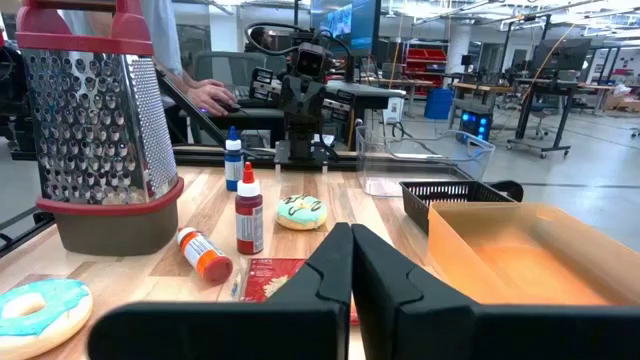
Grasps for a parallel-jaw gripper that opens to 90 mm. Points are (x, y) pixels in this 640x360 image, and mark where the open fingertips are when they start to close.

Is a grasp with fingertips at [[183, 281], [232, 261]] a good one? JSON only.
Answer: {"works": true}

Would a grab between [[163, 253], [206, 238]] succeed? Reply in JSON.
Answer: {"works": false, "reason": "off_balance"}

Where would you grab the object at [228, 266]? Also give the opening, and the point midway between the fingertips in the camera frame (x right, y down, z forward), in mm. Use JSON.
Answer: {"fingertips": [[191, 287], [239, 267]], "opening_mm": 58, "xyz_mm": [-117, 108, 366]}

